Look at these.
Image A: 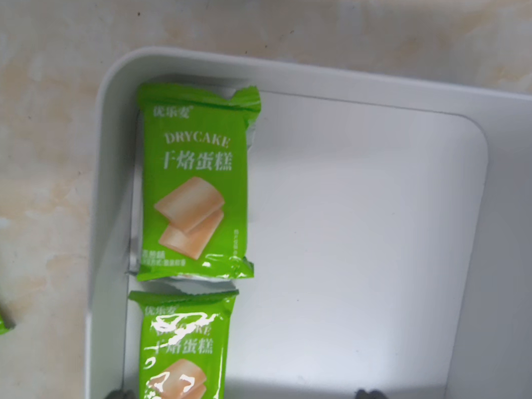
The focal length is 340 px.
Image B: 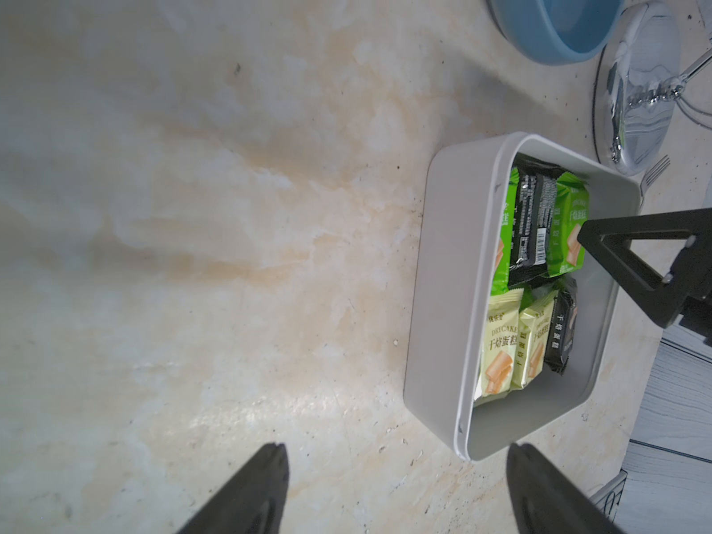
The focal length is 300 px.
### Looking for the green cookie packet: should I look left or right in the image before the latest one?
left

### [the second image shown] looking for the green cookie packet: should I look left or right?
right

